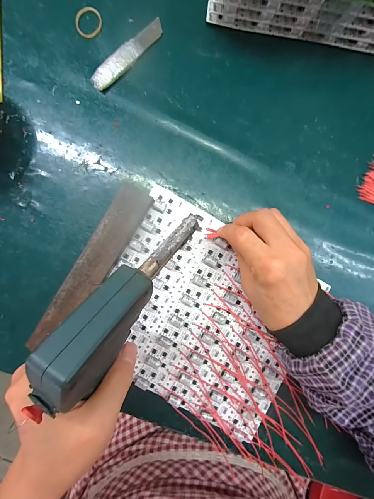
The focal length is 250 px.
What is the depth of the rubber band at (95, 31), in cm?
27.6
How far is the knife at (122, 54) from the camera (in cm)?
27.7
